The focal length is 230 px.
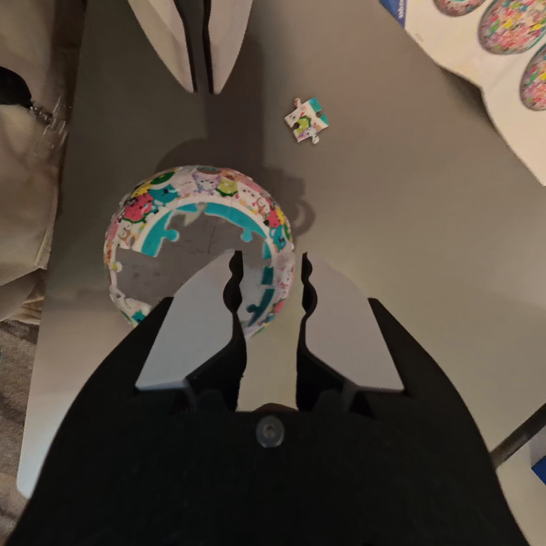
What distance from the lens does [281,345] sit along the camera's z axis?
269 millimetres

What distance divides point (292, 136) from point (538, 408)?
0.402 metres

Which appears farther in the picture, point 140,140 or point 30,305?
point 30,305

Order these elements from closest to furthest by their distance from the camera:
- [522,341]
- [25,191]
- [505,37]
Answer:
[505,37] → [25,191] → [522,341]

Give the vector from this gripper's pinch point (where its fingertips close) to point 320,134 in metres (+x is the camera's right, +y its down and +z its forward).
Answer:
(0.042, -0.112, 0.060)

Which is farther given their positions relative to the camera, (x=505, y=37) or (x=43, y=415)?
(x=43, y=415)

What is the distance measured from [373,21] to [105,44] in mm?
223

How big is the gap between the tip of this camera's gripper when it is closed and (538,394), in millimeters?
351

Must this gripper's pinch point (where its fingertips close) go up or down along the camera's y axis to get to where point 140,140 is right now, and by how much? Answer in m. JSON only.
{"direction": "up", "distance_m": 0.115}

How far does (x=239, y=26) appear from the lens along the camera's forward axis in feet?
0.344

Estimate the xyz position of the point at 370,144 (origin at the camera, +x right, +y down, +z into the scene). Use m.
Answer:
(0.086, -0.113, 0.202)

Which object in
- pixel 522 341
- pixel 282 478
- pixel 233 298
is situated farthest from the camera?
pixel 522 341

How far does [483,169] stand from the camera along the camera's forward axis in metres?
0.200

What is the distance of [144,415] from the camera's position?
5.5 cm

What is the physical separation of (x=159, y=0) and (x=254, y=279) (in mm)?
123

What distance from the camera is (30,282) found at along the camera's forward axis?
0.905 ft

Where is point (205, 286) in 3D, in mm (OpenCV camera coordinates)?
(-29, 6, 97)

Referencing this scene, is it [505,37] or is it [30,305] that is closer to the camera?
[505,37]

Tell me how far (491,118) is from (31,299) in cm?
52.8

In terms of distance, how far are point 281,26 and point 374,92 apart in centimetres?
9.2

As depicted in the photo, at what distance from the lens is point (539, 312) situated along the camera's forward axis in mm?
231

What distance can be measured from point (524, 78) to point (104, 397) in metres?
0.320

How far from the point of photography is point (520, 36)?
16.6 cm

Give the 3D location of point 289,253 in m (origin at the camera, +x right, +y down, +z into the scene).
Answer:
(0.010, -0.012, 0.148)

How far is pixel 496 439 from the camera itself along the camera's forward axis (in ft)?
0.917

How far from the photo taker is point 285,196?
22.1 centimetres

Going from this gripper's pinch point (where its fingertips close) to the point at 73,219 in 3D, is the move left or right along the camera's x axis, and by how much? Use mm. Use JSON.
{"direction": "left", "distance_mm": 213}
